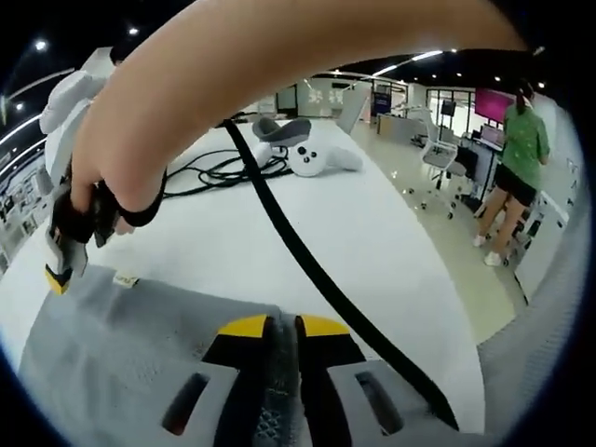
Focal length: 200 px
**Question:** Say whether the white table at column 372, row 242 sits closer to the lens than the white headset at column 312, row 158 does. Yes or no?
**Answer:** Yes

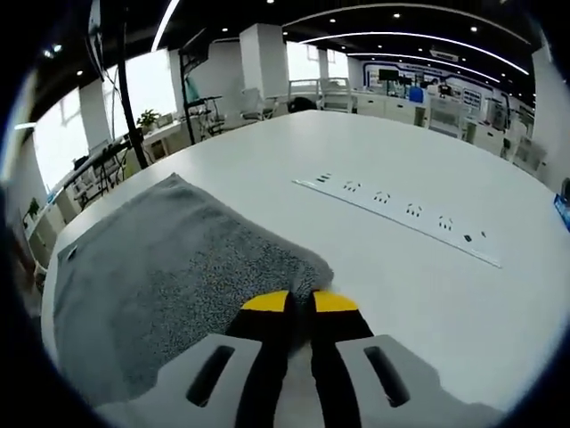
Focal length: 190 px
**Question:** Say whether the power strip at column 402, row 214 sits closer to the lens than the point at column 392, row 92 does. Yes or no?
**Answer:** Yes

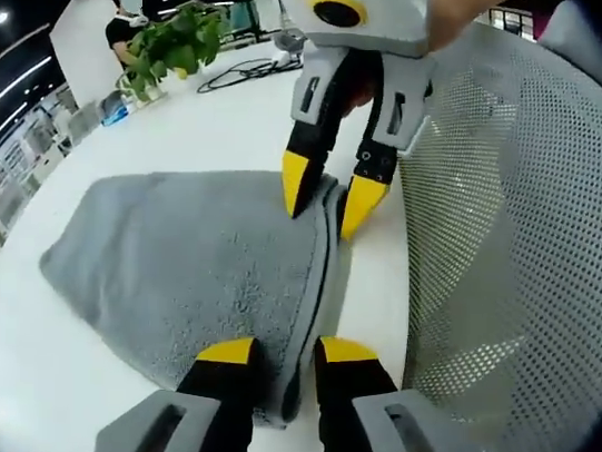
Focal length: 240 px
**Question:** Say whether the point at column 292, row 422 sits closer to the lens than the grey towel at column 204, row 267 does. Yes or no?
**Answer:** Yes

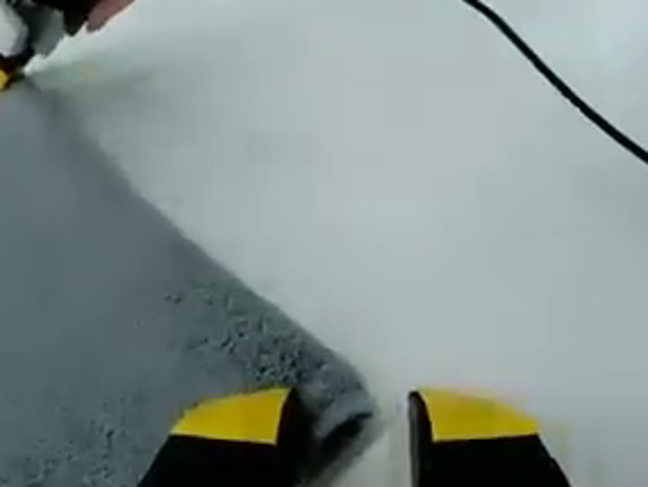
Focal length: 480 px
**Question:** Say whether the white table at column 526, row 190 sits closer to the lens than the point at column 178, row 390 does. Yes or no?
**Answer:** No

